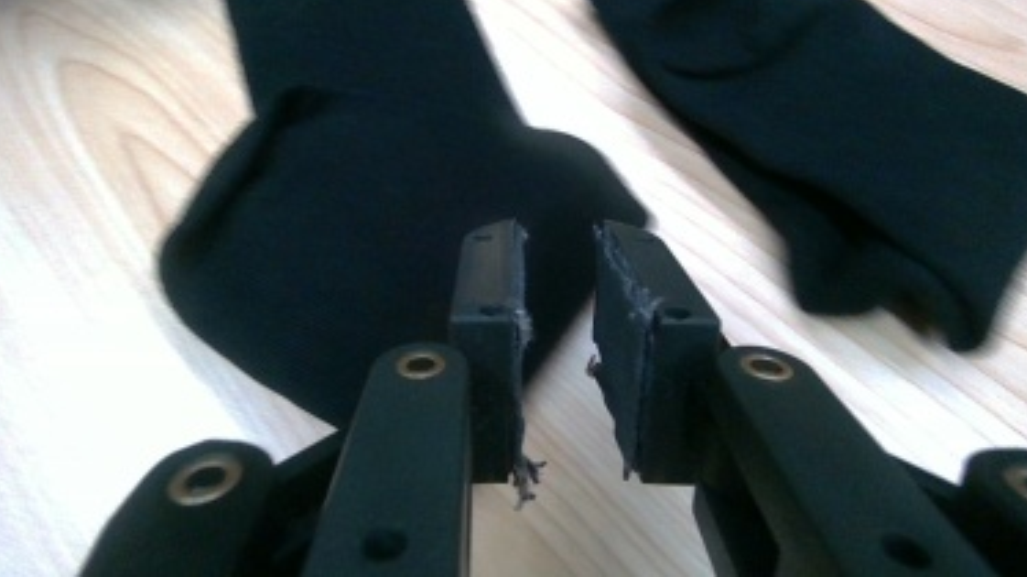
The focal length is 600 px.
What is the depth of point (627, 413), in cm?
8.2
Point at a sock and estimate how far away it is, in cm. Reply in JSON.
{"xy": [891, 155], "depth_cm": 15.8}
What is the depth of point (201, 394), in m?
0.137
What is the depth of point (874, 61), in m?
0.174
